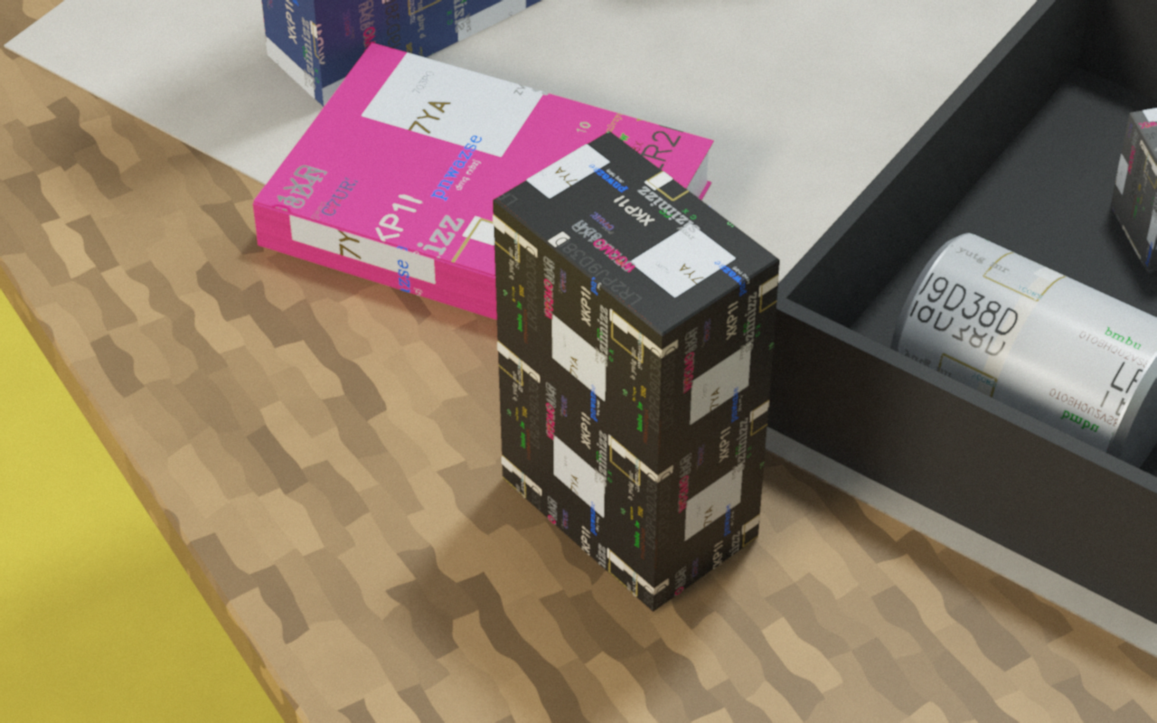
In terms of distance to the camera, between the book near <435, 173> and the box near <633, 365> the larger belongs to the book.
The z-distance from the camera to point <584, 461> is 1043 mm.
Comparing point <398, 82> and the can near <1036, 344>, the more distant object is point <398, 82>.
